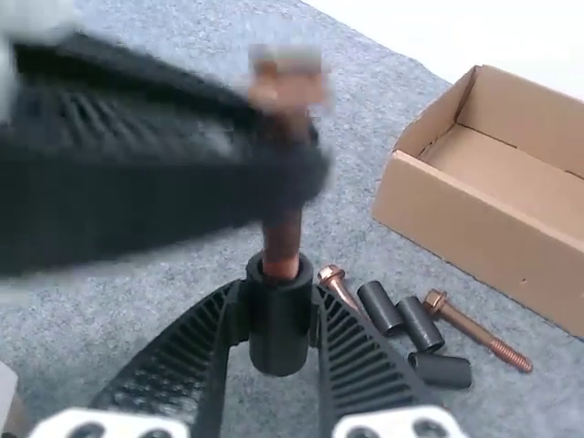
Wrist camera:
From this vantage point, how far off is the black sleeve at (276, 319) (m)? 0.117m.
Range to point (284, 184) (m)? 0.085m.
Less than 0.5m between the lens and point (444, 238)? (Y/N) Y.
